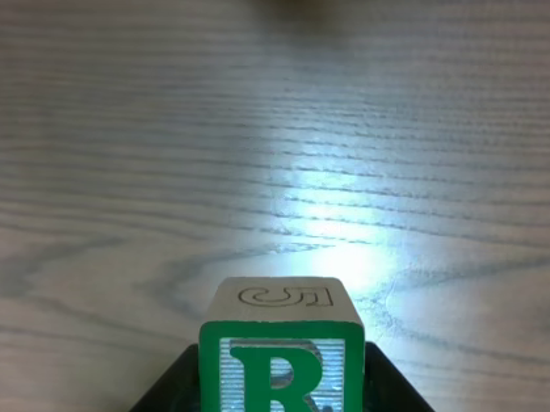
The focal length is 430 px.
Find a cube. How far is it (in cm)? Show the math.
Location: (284, 328)
Edge pixels: (200, 365), (362, 365)
Apparent size = 362 - 200 = 162 px
Real size ≈ 2.9 cm
Distance from the camera = focal length · real size / apparent size = 430 · 2.9 / 162 = 7.7 cm
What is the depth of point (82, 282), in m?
0.24
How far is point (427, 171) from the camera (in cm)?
18.1
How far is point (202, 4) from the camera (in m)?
0.15
